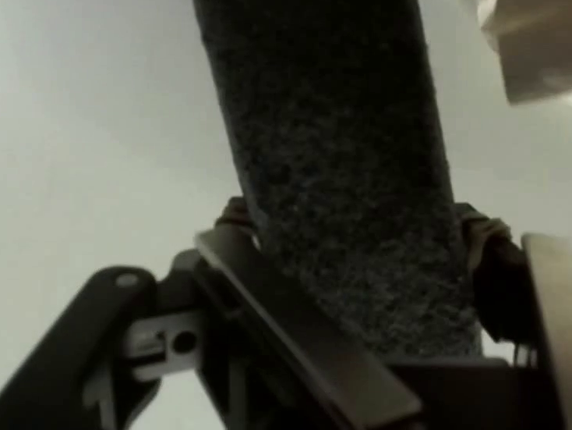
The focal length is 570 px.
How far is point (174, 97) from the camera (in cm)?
24.1
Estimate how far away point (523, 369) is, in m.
0.09
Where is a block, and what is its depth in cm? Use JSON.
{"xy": [326, 102], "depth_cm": 13.3}
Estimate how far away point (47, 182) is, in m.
0.26
